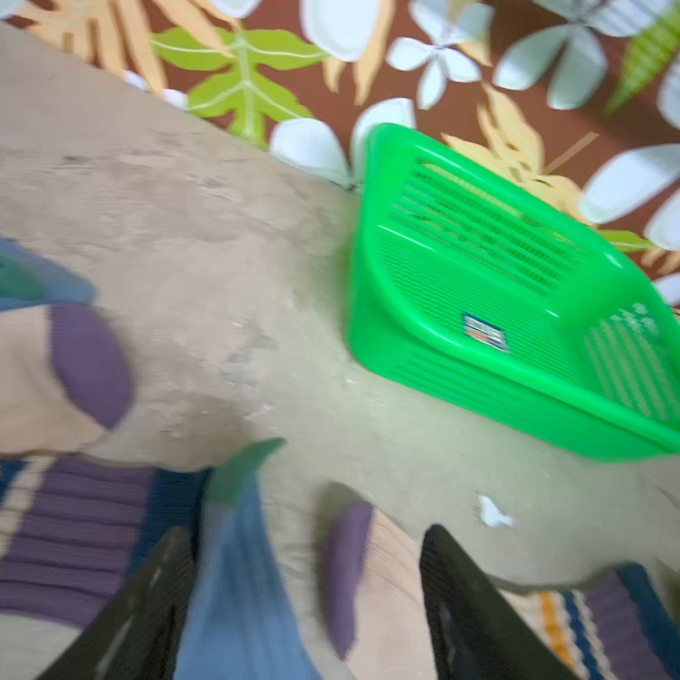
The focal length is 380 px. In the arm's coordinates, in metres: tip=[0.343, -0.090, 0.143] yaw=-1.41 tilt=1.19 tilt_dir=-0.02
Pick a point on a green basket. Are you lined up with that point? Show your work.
Green basket: at (505, 313)
Spot straight below the gripper: (209, 603)
Error right in the image ≈ 0.303 m
Error up in the image ≈ 0.277 m
Image right, in the arm's axes = (cos(yaw), sin(yaw)) = (cos(-1.41), sin(-1.41)) = (0.160, -0.987)
Image up, in the arm's axes = (-sin(yaw), cos(yaw)) = (0.987, 0.160)
Move = error right × image right + error up × image up = 0.303 × (0.160, -0.987) + 0.277 × (0.987, 0.160) = (0.322, -0.255) m
Goal = tip + move = (0.343, -0.090) + (0.322, -0.255) = (0.665, -0.345) m
Distance to move = √(0.322² + (-0.255)²) = 0.411 m
Lined up (within 0.02 m)? 0.411 ≥ 0.02, so no
